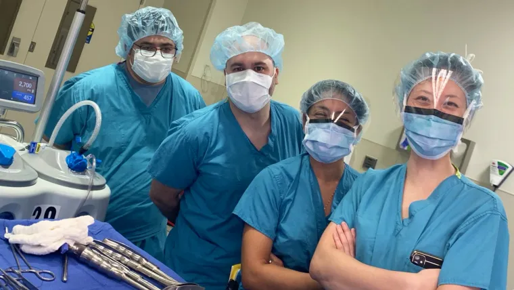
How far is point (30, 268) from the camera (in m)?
0.864
